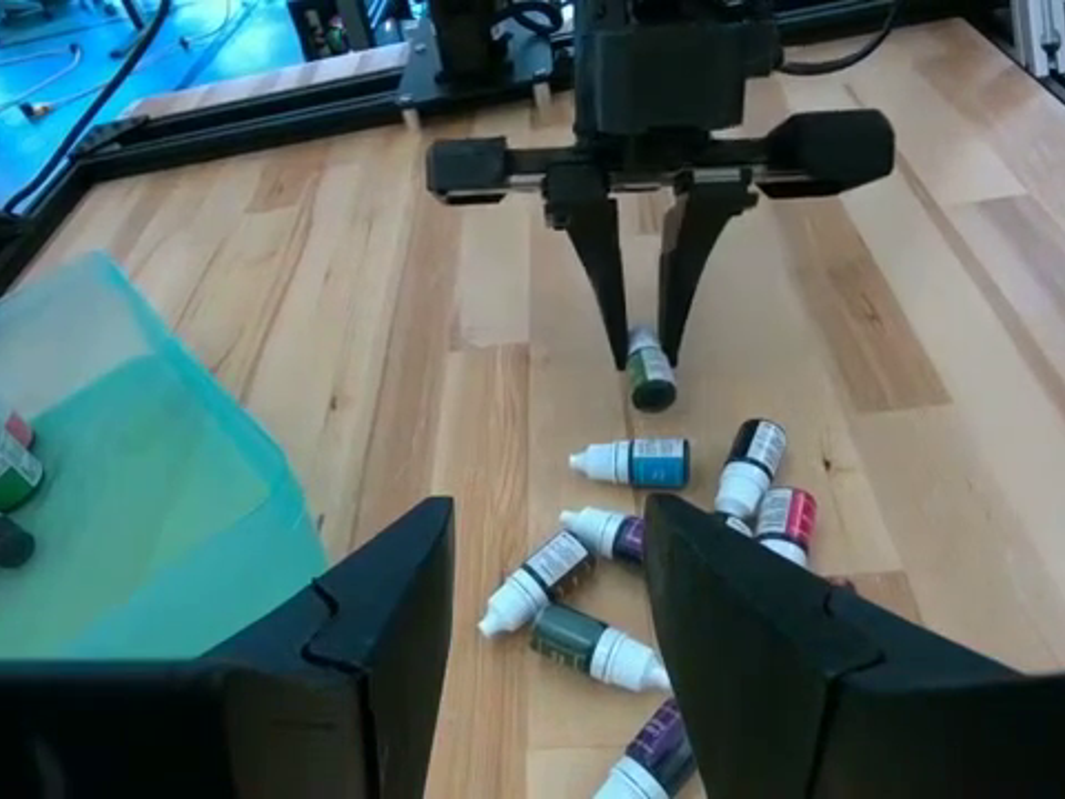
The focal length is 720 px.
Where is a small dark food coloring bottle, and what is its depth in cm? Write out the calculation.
Location: (560, 564)
Opposite edges: (483, 634), (581, 544)
Span in the image = √((581 - 483)² + (634 - 544)²) = 133 px
Real span ≈ 4.8 cm
Distance = focal length · real span / span in the image = 720 · 4.8 / 133 = 26.0 cm
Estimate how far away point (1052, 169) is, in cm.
38.1
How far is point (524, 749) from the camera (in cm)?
23.6
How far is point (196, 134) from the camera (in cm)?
63.1
